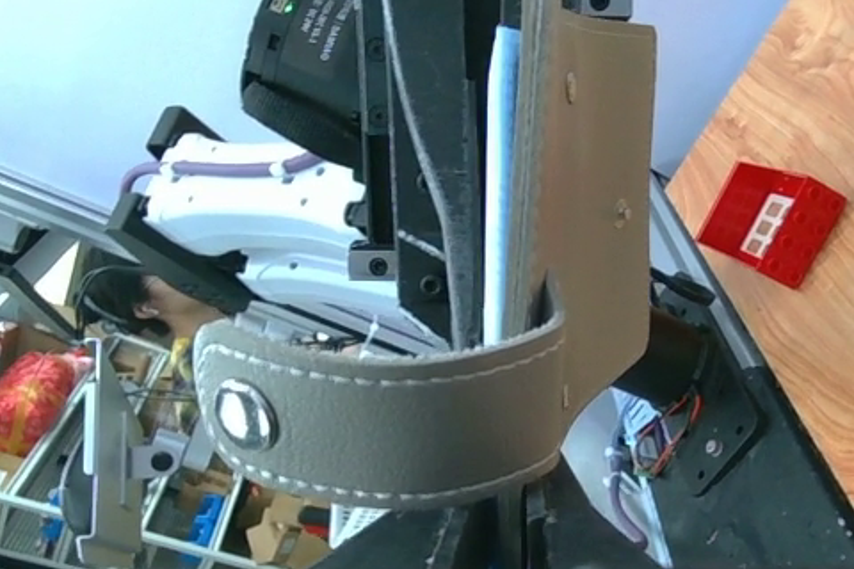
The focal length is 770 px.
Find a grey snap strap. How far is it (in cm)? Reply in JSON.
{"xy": [394, 432], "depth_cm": 9.3}
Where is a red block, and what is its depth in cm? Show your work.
Pixel: (776, 214)
Edges: (749, 265), (794, 174)
Apparent size = √((794 − 749)² + (265 − 174)²) = 102 px
Actual size ≈ 6.1 cm
Distance = focal length × actual size / apparent size = 770 × 6.1 / 102 = 46.0 cm
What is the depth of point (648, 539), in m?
0.521
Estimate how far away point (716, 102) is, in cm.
73.8
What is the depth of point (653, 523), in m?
0.521
